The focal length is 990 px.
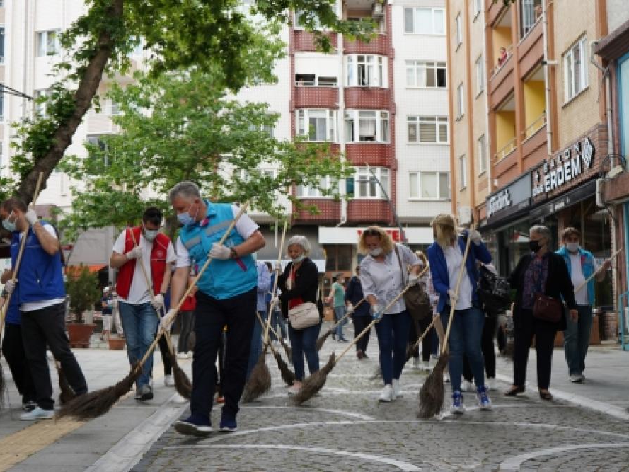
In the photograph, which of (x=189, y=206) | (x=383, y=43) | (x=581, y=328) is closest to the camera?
(x=189, y=206)

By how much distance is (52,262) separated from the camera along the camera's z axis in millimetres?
8492

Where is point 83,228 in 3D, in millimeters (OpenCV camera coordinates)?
(-7731, -260, 32949)

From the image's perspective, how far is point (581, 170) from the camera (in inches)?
889

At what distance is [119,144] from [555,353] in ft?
62.2

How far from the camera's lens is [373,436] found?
7378mm

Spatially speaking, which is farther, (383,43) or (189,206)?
(383,43)

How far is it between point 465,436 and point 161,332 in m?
2.50

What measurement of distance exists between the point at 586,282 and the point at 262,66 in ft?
74.1

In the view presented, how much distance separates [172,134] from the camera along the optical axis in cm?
3249

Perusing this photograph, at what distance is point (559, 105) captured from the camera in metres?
25.3

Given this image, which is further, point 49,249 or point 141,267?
point 141,267

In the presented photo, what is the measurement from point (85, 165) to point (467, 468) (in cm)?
2983

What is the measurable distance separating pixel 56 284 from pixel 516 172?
22969mm

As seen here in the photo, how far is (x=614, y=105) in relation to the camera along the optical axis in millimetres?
21159

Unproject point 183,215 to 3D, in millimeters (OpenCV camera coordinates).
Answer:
(-987, -155, 7456)

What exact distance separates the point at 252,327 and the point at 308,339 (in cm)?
364

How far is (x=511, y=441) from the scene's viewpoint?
280 inches

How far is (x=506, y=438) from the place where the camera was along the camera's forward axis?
7300mm

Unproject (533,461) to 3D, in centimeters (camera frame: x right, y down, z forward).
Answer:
(137, 141, 626)

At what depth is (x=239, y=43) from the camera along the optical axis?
15.6 meters

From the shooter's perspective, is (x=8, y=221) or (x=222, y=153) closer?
(x=8, y=221)

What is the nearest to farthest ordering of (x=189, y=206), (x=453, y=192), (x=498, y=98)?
1. (x=189, y=206)
2. (x=498, y=98)
3. (x=453, y=192)
